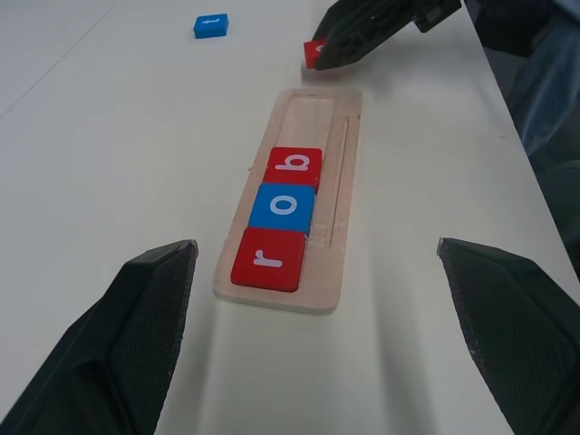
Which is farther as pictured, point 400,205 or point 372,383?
point 400,205

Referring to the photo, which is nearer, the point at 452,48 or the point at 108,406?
the point at 108,406

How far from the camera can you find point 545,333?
64 millimetres

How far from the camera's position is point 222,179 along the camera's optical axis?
21.0 cm

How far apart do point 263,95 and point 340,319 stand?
0.569 feet

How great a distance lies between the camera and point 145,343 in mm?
69

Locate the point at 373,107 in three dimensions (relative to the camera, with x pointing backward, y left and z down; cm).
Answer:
(-24.1, -5.6, -7.7)

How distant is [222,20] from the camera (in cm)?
31.9

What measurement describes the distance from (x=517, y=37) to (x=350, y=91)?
2.901 ft

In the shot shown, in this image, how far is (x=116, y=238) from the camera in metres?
0.189

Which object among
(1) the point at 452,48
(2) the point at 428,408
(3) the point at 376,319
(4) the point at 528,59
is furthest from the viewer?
(4) the point at 528,59

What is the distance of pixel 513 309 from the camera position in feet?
0.237

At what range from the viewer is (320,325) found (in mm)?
153

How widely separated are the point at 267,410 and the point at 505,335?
0.303 ft

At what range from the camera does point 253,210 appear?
175 millimetres

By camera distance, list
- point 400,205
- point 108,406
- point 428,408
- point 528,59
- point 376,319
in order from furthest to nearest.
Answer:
point 528,59, point 400,205, point 376,319, point 428,408, point 108,406

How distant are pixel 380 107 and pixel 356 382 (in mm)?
177

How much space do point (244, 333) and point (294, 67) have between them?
209 millimetres

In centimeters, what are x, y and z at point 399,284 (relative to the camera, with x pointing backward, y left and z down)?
(-16.3, -4.9, 2.9)

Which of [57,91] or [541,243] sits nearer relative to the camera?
[541,243]

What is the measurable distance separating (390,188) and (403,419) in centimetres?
11.4

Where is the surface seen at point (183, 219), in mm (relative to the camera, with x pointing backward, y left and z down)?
(-194, 58, 0)

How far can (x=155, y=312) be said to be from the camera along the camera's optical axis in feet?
0.239
